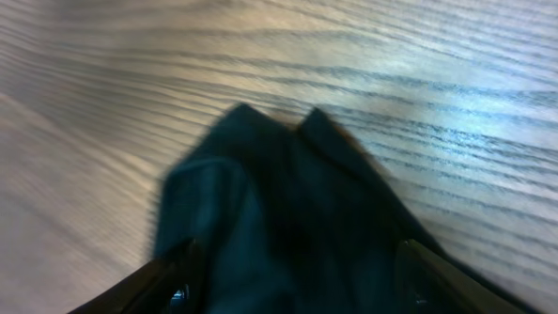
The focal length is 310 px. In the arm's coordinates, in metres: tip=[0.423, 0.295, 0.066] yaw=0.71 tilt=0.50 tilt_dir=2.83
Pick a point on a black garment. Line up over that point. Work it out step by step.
Black garment: at (299, 223)
Going straight down, the gripper lands at: (334, 208)
Offset right in the picture ≈ -0.019 m
Offset up in the picture ≈ -0.009 m
Picture right, in the arm's axes = (cos(yaw), sin(yaw)) = (cos(0.71), sin(0.71)) = (0.758, 0.652)
Picture up, in the arm's axes = (-sin(yaw), cos(yaw)) = (-0.652, 0.758)
Move = offset right · picture right + offset up · picture up = -0.019 · (0.758, 0.652) + (-0.009) · (-0.652, 0.758) = (-0.009, -0.019) m
Goal = tip + move = (0.423, 0.295) + (-0.009, -0.019) = (0.414, 0.276) m
Length of the move = √((-0.009)² + (-0.019)²) = 0.021 m
Lined up to begin with (within 0.02 m)? 0.021 ≥ 0.02, so no
